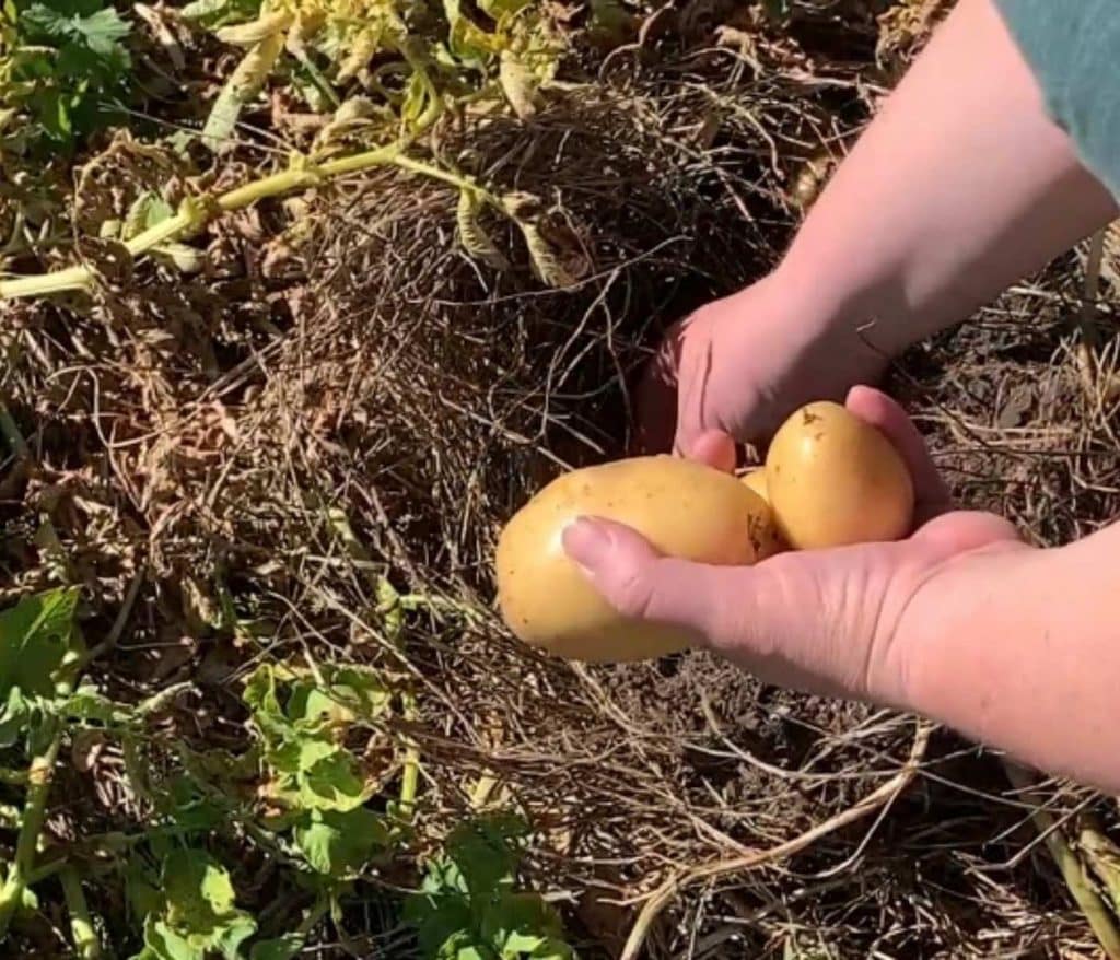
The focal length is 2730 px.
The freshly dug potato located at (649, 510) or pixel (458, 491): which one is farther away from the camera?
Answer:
pixel (458, 491)
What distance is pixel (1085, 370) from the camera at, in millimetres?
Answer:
about 1133 mm
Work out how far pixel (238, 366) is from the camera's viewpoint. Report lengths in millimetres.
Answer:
about 1182 mm
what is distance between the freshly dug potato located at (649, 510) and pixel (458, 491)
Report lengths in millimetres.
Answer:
about 173 mm
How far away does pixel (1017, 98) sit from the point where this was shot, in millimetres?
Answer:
about 997 mm
